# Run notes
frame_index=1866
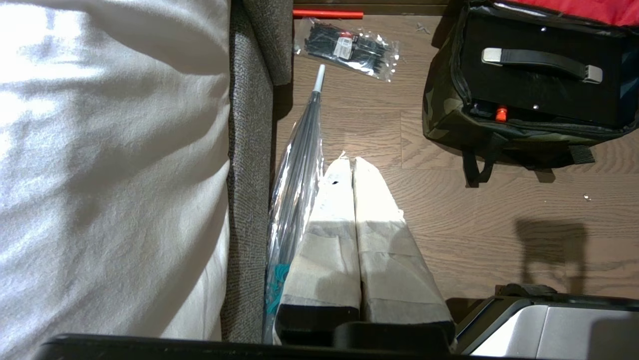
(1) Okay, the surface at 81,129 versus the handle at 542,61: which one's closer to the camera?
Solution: the surface at 81,129
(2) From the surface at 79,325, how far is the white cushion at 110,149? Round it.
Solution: around 0.08 metres
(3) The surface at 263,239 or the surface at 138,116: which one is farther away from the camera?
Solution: the surface at 263,239
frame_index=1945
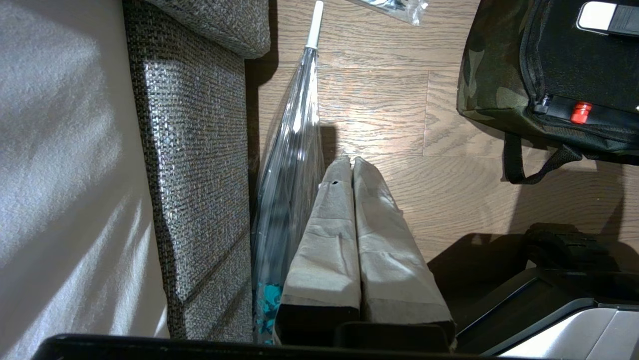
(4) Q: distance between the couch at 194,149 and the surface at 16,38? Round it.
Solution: around 0.14 metres
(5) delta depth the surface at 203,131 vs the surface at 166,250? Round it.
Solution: around 0.04 metres
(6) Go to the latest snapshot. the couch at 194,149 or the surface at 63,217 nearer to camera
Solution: the surface at 63,217
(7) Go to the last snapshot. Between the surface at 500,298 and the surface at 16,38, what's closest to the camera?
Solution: the surface at 16,38
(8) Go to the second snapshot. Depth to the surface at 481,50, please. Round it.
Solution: around 0.43 metres
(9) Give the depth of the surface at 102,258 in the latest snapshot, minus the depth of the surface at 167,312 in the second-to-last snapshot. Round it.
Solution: -0.05 metres
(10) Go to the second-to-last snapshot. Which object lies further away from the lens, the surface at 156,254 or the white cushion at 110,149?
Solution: the surface at 156,254
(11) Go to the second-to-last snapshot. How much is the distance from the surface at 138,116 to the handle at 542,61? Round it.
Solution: around 0.62 metres
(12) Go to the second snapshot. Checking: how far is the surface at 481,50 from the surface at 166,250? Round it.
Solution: around 0.45 metres
